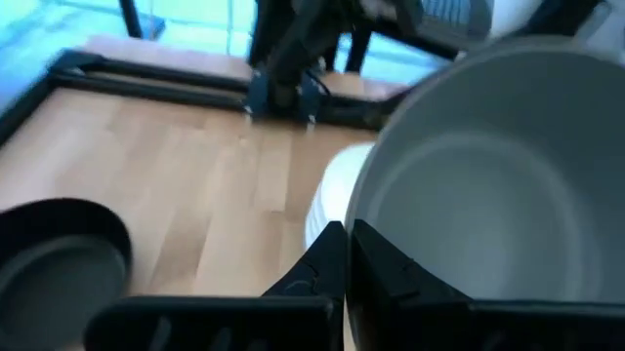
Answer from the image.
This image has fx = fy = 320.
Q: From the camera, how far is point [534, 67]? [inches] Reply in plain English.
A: Roughly 4.8 inches from the viewpoint.
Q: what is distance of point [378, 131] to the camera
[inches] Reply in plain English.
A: About 22.8 inches.
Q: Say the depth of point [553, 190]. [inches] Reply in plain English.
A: Approximately 6.0 inches.
